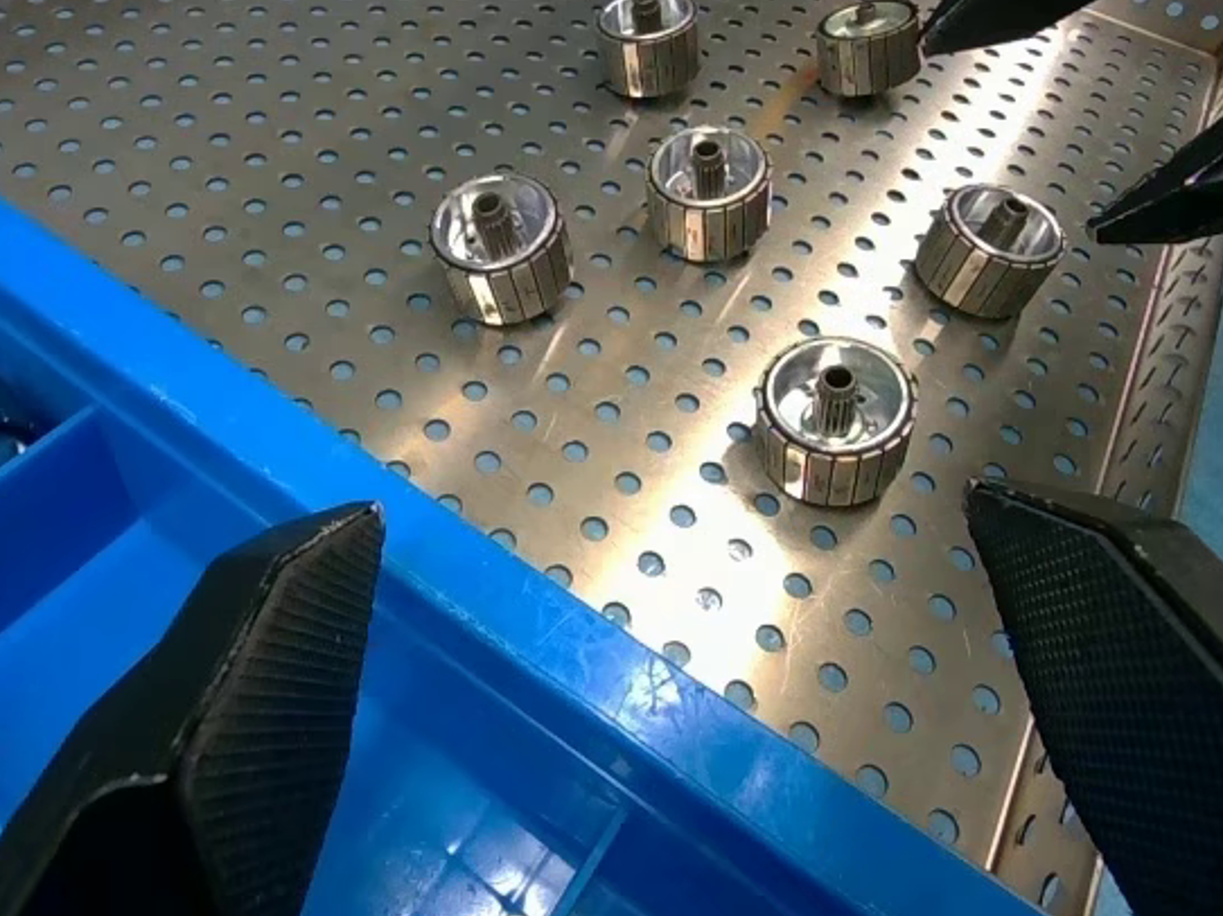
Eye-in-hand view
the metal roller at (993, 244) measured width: 1.3 inches
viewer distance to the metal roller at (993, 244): 9.6 inches
